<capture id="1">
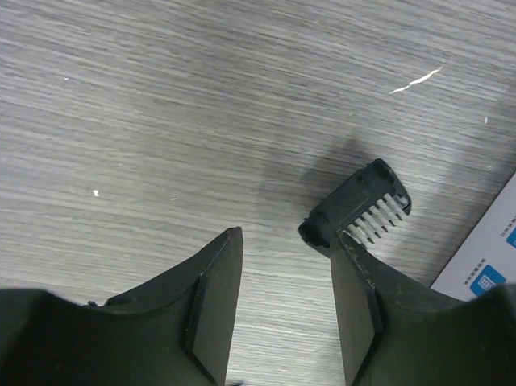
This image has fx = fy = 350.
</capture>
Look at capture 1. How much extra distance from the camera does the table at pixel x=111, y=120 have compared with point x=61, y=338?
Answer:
About 122 millimetres.
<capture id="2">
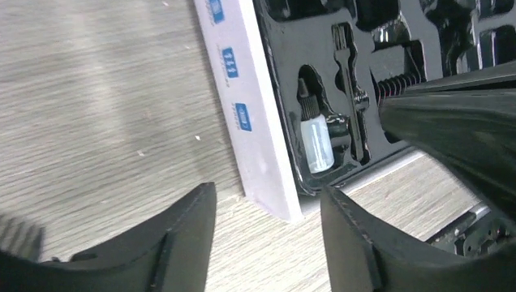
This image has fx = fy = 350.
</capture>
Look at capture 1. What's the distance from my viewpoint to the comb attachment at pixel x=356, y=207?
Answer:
About 157 millimetres.
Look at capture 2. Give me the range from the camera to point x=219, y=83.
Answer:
About 214 millimetres.
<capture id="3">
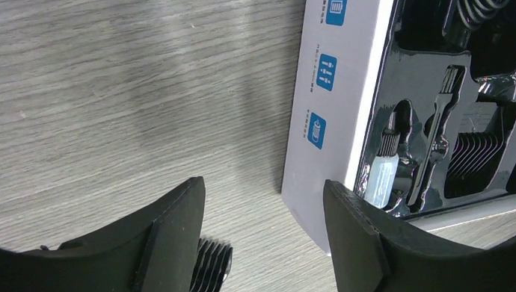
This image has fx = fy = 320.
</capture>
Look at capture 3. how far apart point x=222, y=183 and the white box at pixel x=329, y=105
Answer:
About 82 millimetres.
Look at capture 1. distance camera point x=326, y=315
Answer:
About 197 millimetres.
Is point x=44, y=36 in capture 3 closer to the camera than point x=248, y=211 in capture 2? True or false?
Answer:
True.
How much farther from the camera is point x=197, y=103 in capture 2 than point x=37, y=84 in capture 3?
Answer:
74 millimetres.
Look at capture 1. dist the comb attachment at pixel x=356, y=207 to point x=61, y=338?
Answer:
About 135 millimetres.
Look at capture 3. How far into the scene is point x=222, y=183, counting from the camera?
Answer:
About 195 millimetres.
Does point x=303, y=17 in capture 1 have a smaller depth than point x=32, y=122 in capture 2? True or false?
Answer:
True.
